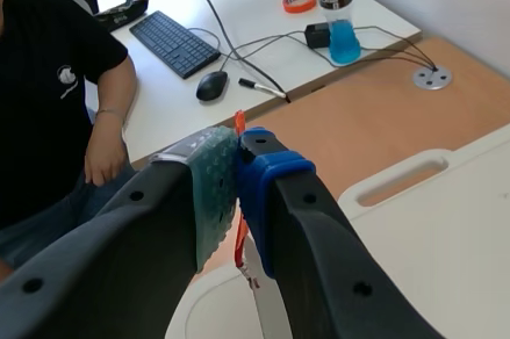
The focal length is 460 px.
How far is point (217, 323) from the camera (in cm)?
40.1
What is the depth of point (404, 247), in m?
0.411
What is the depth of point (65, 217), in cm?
106.7
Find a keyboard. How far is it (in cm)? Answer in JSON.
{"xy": [179, 49], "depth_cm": 120.5}
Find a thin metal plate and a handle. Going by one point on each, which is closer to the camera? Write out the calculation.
Thin metal plate: pixel (428, 79), depth ≈ 90.6 cm
Handle: pixel (438, 157), depth ≈ 48.6 cm
Compare the depths: 48.6 < 90.6
Answer: handle
